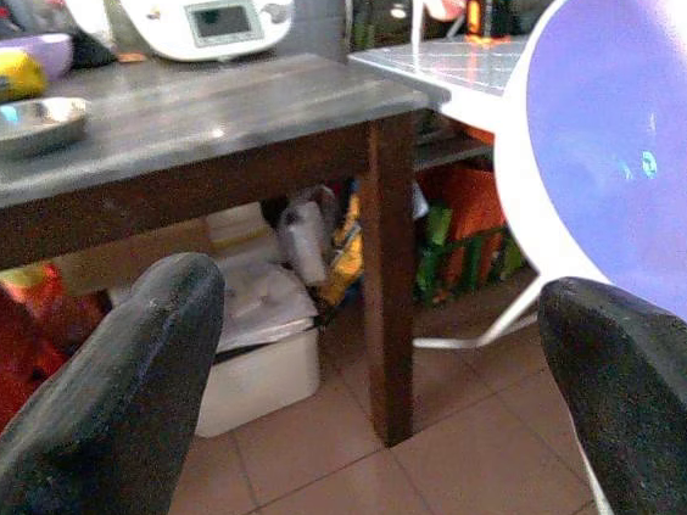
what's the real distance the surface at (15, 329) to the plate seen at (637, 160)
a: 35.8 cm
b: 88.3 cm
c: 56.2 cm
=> b
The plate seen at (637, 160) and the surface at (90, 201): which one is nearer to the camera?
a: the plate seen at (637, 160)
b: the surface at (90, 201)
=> a
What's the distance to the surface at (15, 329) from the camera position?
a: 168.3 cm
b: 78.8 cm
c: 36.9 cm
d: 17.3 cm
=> b
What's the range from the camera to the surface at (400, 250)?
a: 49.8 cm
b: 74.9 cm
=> b
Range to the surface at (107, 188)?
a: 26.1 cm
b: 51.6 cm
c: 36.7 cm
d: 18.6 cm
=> b
